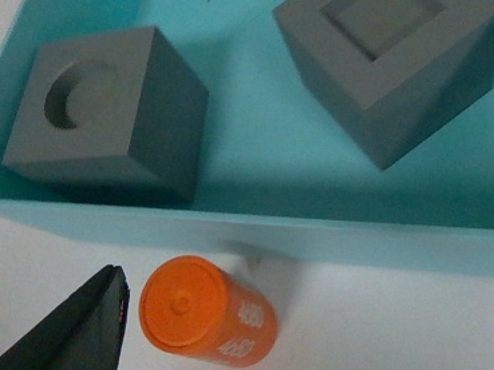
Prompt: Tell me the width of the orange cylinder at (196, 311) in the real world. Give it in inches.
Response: 1.7

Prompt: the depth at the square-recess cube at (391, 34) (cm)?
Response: 29.2

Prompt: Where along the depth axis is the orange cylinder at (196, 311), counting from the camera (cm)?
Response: 24.7

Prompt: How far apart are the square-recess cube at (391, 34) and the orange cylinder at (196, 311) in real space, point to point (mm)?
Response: 177

